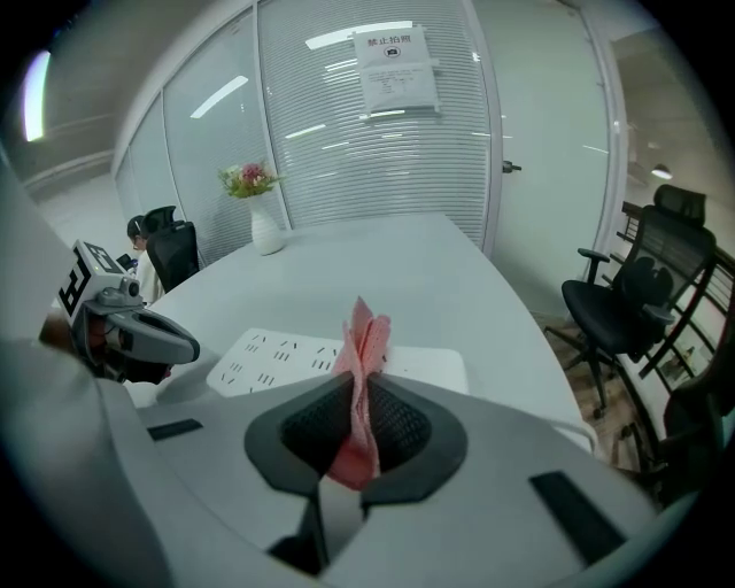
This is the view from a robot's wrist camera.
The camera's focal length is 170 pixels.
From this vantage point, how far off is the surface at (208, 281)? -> 45.3 cm
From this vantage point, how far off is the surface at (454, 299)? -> 22.5 cm
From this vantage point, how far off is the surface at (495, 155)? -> 59.8 cm
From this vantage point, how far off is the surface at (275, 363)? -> 14.3 cm
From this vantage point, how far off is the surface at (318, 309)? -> 25.1 cm
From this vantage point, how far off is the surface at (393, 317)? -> 21.4 cm
